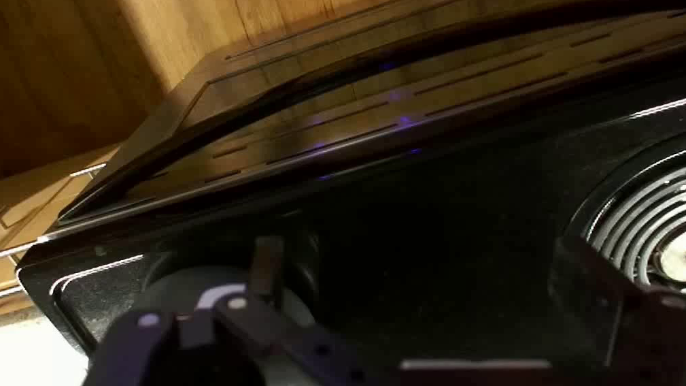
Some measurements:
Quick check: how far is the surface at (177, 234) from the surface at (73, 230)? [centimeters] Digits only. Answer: 12.0
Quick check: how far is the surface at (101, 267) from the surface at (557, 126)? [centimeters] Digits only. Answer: 41.5
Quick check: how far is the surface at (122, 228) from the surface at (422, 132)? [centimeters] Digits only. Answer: 28.2
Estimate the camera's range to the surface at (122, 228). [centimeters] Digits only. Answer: 44.6
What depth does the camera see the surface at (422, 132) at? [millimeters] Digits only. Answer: 436
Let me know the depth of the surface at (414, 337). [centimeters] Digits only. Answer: 51.1
